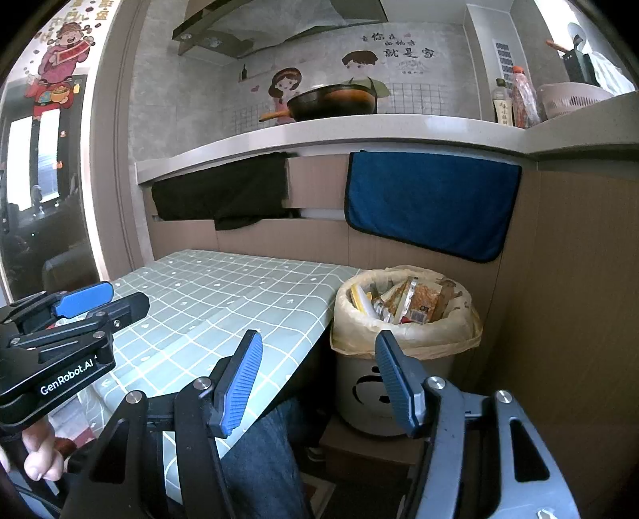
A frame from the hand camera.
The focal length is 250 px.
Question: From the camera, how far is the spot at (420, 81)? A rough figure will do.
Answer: 29 inches

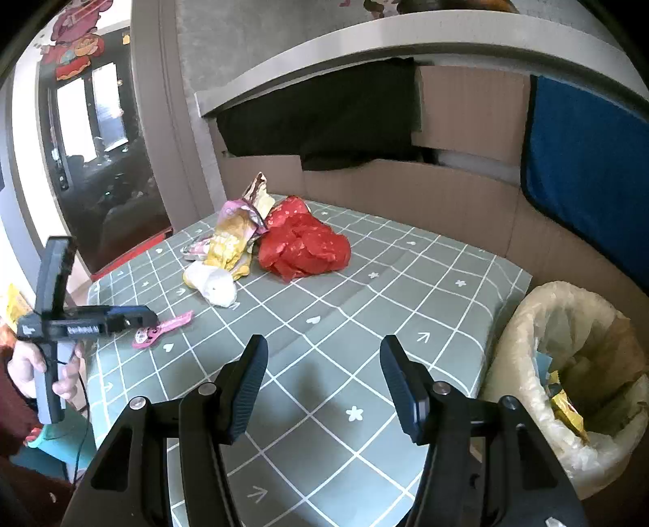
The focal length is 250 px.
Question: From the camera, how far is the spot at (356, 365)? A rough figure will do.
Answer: 8 inches

